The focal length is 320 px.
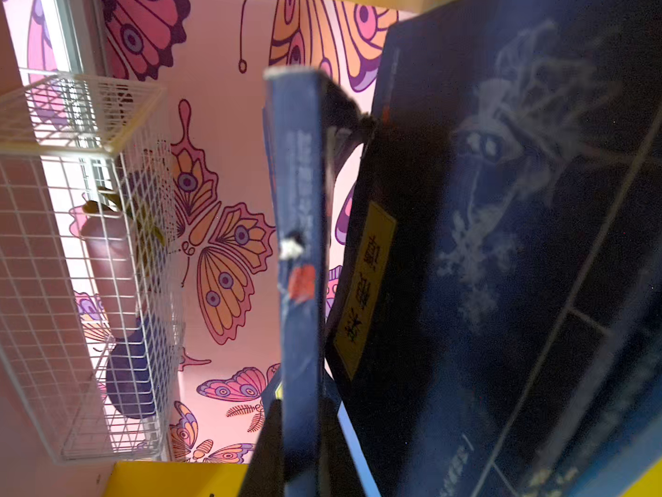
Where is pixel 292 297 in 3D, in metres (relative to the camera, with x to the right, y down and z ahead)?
(-0.008, 0.009, 0.061)

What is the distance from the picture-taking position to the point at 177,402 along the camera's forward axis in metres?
0.53

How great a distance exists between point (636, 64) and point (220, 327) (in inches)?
18.27

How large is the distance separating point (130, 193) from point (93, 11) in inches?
6.88

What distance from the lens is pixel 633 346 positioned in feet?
0.24

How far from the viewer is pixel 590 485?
0.301 ft

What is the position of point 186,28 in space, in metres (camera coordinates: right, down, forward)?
(-0.126, -0.179, 0.257)

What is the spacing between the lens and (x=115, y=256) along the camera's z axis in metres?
0.16

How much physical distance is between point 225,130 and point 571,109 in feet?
0.95

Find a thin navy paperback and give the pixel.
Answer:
(298, 206)

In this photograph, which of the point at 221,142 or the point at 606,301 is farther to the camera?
the point at 221,142

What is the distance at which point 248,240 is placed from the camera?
0.38 m

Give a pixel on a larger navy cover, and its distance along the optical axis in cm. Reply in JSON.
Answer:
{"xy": [540, 253], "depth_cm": 8.4}

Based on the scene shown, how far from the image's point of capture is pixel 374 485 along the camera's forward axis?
152 mm

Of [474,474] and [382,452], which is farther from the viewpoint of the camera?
[382,452]

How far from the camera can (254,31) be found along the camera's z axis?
265 millimetres

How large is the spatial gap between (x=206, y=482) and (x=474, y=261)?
0.45 metres

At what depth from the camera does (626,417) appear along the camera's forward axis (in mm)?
81
